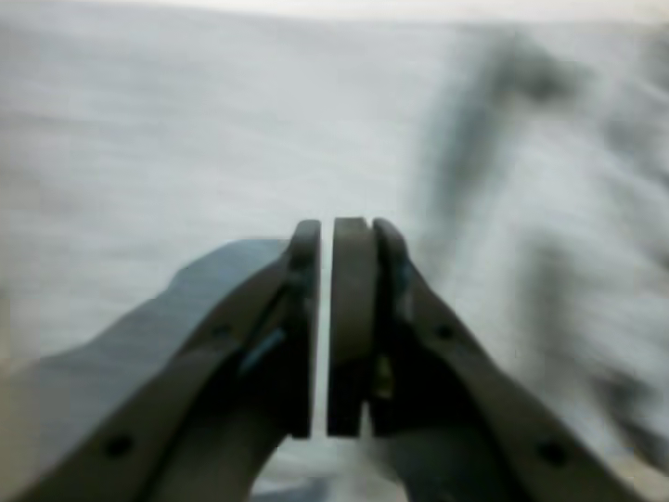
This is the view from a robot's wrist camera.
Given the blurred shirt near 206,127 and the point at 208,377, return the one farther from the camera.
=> The blurred shirt near 206,127 is deeper.
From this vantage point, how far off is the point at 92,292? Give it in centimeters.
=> About 15 cm from the camera.
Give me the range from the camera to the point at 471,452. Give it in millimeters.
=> 67 mm from the camera.
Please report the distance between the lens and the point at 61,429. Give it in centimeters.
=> 15 cm, roughly.
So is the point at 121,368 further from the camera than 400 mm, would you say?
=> no
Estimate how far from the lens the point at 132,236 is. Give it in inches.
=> The camera is 6 in from the point at 132,236.
